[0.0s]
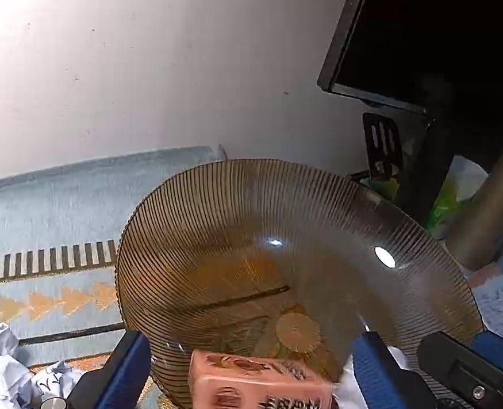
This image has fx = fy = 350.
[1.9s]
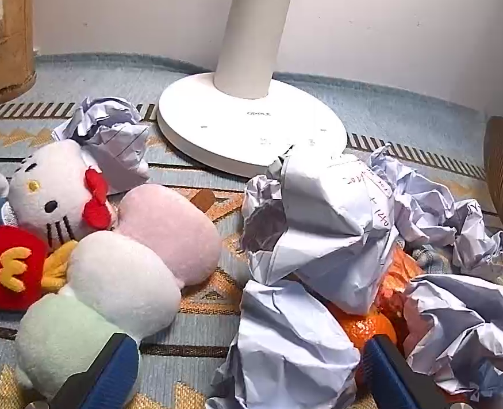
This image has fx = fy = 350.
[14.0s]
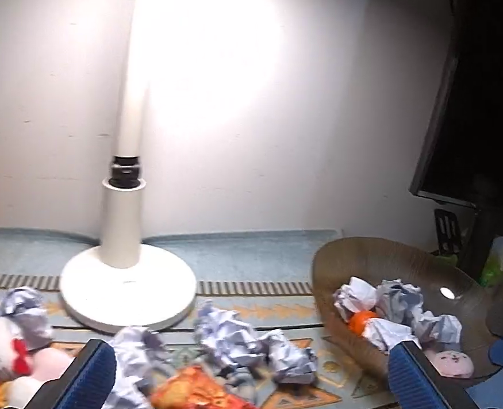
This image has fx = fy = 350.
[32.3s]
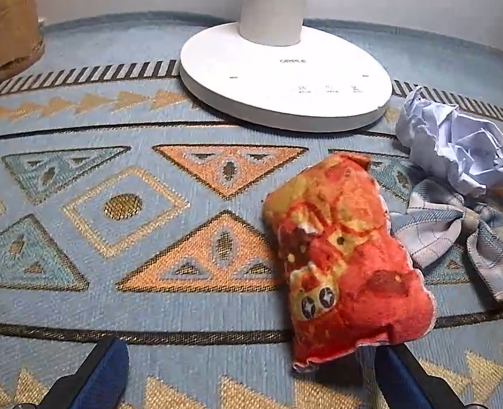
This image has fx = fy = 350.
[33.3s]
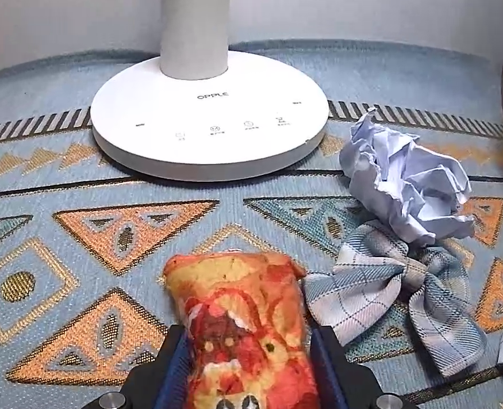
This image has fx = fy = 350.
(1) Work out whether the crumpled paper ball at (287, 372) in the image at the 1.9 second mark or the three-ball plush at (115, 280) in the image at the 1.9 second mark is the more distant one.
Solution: The three-ball plush, it's more distant.
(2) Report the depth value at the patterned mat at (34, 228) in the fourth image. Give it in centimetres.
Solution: 14.7 centimeters or so.
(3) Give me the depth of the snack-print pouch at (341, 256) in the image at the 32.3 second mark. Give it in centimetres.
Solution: Depth: 11.2 centimeters.
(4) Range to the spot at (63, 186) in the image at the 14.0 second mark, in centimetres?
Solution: 41.2 centimeters from the camera.
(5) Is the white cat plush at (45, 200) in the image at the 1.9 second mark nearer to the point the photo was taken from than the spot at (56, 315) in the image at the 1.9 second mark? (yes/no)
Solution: No
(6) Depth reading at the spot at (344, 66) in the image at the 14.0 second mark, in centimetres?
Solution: Roughly 44.8 centimeters from the viewpoint.
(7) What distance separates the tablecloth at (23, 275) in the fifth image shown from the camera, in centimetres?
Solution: Roughly 13.5 centimeters.
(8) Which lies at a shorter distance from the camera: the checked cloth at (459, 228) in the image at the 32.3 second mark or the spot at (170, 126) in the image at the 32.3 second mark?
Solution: The checked cloth at (459, 228) in the image at the 32.3 second mark is closer to the camera.
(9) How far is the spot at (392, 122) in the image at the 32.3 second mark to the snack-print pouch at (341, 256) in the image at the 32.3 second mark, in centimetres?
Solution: Just about 15.9 centimeters.
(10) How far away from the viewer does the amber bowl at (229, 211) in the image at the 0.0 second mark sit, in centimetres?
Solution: Roughly 31.2 centimeters from the viewpoint.
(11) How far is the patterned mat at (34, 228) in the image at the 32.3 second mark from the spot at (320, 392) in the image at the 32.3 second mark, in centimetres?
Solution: Estimated: 14.6 centimeters.
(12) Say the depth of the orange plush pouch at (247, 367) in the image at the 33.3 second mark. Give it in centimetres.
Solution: 9.5 centimeters, roughly.
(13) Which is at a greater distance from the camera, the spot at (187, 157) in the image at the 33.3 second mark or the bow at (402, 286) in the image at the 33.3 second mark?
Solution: The spot at (187, 157) in the image at the 33.3 second mark, I'd say.
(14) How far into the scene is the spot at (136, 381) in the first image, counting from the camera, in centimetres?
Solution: Approximately 9.1 centimeters.
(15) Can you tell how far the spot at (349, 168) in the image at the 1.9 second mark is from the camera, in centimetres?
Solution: It's 12.4 centimeters away.
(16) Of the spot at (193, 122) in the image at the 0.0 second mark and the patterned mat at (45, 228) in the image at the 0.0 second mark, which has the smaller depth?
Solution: Should be the patterned mat at (45, 228) in the image at the 0.0 second mark.
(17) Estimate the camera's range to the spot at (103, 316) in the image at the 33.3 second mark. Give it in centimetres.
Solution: Roughly 12.7 centimeters from the viewpoint.
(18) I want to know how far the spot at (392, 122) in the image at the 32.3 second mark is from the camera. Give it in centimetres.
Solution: Roughly 23.2 centimeters from the viewpoint.
